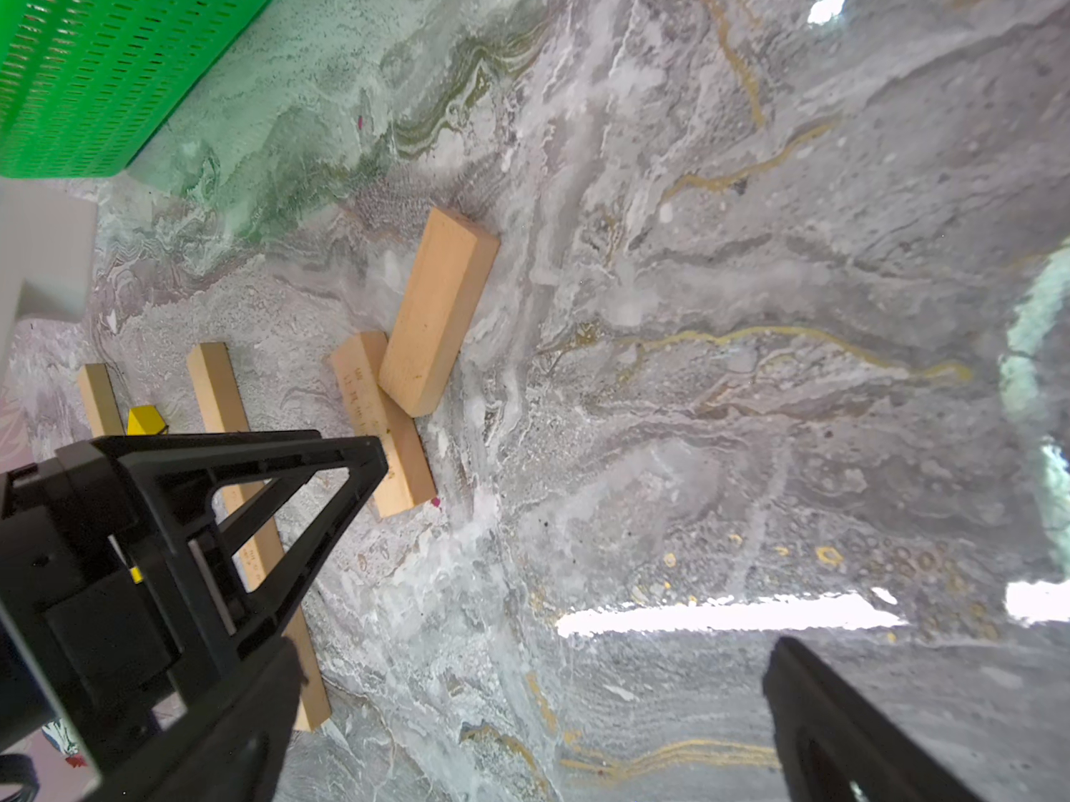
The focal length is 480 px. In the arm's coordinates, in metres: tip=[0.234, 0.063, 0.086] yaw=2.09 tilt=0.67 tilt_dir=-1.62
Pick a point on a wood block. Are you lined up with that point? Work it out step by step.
Wood block: pixel (457, 250)
Where the gripper would land if lowered vertically: (659, 532)
Gap right in the image: about -0.072 m
Gap up in the image: about 0.088 m
Image right, in the arm's axes = (cos(yaw), sin(yaw)) = (cos(2.09), sin(2.09)) = (-0.496, 0.868)
Image up, in the arm's axes = (-sin(yaw), cos(yaw)) = (-0.868, -0.496)
Move = gap right * image right + gap up * image up = -0.072 * (-0.496, 0.868) + 0.088 * (-0.868, -0.496) = (-0.041, -0.106) m
New position = tip + move = (0.234, 0.063) + (-0.041, -0.106) = (0.193, -0.043) m
Distance to move = sqrt((-0.041)^2 + (-0.106)^2) = 0.114 m
Lined up (within 0.02 m)? 0.114 >= 0.02, so no
